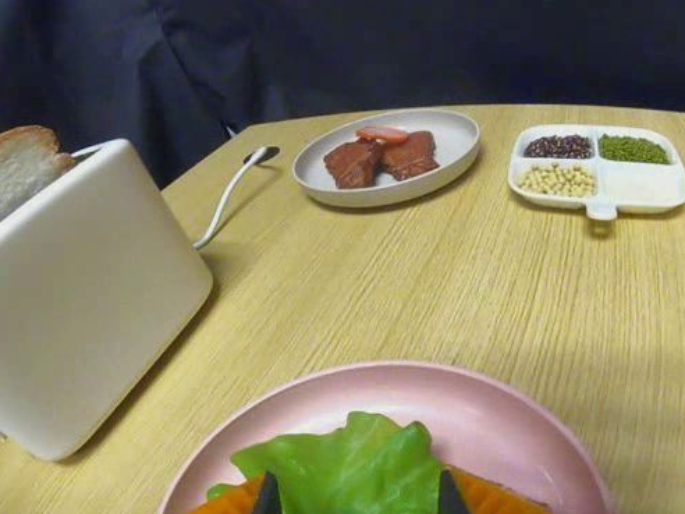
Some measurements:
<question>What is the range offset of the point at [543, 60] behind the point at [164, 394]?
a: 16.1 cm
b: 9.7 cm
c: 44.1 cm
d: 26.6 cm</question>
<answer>d</answer>
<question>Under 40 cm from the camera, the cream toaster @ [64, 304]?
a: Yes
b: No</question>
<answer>a</answer>
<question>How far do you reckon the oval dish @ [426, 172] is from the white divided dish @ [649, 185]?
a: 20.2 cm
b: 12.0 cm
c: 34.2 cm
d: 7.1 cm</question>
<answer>a</answer>
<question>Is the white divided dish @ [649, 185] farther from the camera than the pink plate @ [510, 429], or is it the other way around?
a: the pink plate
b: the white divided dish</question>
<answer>b</answer>
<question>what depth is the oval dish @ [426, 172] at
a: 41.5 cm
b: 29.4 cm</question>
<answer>a</answer>
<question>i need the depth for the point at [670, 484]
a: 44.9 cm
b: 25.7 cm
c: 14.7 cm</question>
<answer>c</answer>
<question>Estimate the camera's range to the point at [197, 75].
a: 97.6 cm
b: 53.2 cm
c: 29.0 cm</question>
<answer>a</answer>
